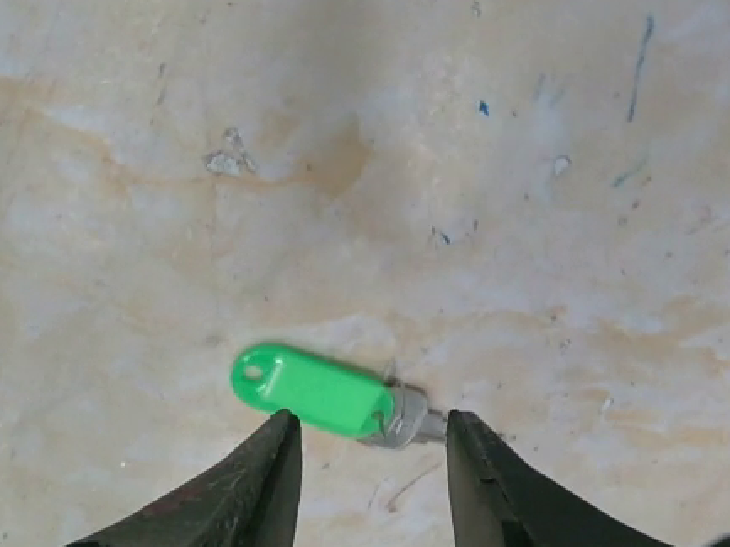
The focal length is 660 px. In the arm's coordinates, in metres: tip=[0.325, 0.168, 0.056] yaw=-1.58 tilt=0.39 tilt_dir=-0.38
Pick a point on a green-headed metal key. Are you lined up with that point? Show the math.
Green-headed metal key: at (332, 397)
Spot straight below the gripper: (357, 327)
Offset right in the image ≈ -0.008 m
Offset up in the image ≈ -0.021 m
Image right, in the arm's axes = (cos(yaw), sin(yaw)) = (cos(-1.58), sin(-1.58)) = (-0.009, -1.000)
Image up, in the arm's axes = (-sin(yaw), cos(yaw)) = (1.000, -0.009)
Move = offset right × image right + offset up × image up = -0.008 × (-0.009, -1.000) + (-0.021) × (1.000, -0.009) = (-0.021, 0.008) m
Goal = tip + move = (0.325, 0.168) + (-0.021, 0.008) = (0.304, 0.176) m
Length of the move = √((-0.021)² + 0.008²) = 0.022 m
Lined up (within 0.02 m)? 0.022 ≥ 0.02, so no
